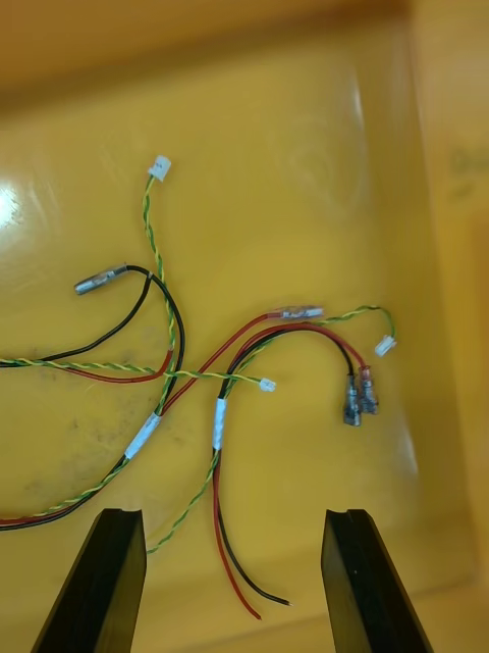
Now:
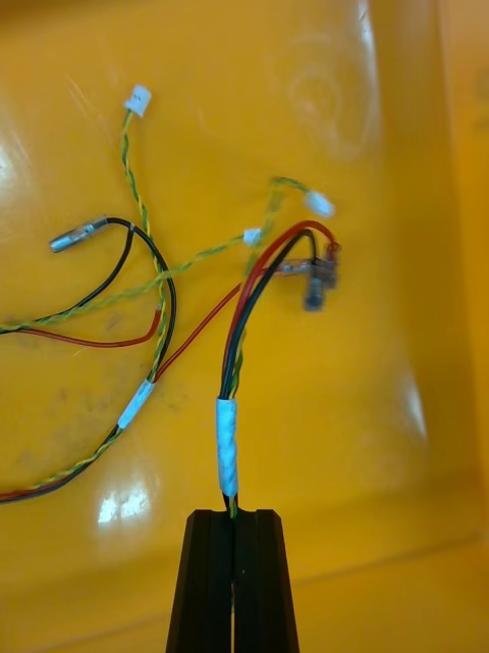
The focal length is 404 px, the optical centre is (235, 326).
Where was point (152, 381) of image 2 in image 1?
[159, 414]
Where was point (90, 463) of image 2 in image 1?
[96, 492]
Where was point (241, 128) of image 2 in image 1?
[248, 192]
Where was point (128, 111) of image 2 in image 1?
[151, 176]
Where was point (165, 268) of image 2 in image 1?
[176, 311]
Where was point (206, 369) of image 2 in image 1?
[209, 405]
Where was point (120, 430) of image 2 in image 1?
[127, 460]
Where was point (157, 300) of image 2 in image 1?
[167, 339]
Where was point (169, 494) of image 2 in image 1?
[170, 525]
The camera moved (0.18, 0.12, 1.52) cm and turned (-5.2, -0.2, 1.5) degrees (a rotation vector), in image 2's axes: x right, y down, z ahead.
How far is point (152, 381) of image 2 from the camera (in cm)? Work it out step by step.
Same point in image 1: (159, 414)
Lens distortion: small
Without the rotation = (159, 414) rotated by (5.2, 0.2, -1.5) degrees = (163, 378)
Disparity in x = 163 - 152 = 11 px
Pixels from centre = 163 - 235 = -72 px
Depth = (focal length * move right - pixels from centre * move ahead) / disparity = (404 * 0.18 - (-72) * 1.52) / 11 = (72.72 - (-109.44)) / 11 = 182.16 / 11 = 16.6 cm
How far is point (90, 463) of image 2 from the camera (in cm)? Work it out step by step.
Same point in image 1: (96, 492)
Lens distortion: small
Without the rotation = (96, 492) rotated by (5.2, 0.2, -1.5) degrees = (106, 454)
Disparity in x = 106 - 90 = 16 px
Pixels from centre = 106 - 235 = -129 px
Depth = (focal length * move right - pixels from centre * move ahead) / disparity = (404 * 0.18 - (-129) * 1.52) / 16 = (72.72 - (-196.08)) / 16 = 268.8 / 16 = 16.8 cm
